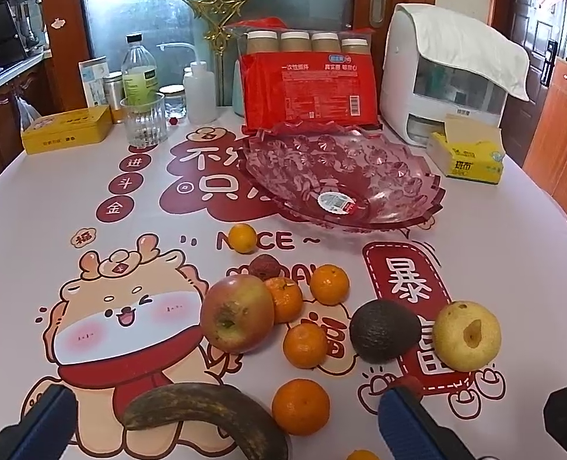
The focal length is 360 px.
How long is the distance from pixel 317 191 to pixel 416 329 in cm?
27.2

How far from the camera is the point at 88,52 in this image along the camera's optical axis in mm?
667

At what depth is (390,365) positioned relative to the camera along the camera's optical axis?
0.314 meters

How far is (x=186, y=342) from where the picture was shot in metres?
0.312

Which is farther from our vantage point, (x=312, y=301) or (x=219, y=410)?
(x=312, y=301)

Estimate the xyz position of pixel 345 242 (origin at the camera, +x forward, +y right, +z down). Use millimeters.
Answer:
(444, 78, 14)

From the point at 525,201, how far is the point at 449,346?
49.7 centimetres

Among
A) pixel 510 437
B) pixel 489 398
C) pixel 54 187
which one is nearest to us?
pixel 510 437

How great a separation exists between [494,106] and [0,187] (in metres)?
0.999

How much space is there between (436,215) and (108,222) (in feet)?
1.557

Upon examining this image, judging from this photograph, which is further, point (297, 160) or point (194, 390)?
point (297, 160)

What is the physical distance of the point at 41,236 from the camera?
1.340 feet

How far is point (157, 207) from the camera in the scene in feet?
1.538

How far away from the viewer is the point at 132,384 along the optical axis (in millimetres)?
270

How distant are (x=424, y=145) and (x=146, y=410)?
2.273 ft

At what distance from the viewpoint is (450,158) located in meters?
0.602

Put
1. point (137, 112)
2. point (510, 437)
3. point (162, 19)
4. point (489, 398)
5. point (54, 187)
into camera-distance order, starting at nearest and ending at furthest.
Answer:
point (510, 437)
point (489, 398)
point (54, 187)
point (137, 112)
point (162, 19)

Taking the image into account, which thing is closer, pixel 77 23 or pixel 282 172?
pixel 282 172

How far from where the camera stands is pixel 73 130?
604mm

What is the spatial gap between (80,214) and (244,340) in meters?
0.328

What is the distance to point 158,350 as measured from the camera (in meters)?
0.301

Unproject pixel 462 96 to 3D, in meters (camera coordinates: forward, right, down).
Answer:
(0.634, 0.372, -0.281)

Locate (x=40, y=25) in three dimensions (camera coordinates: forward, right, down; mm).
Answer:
(1681, -1479, -1454)
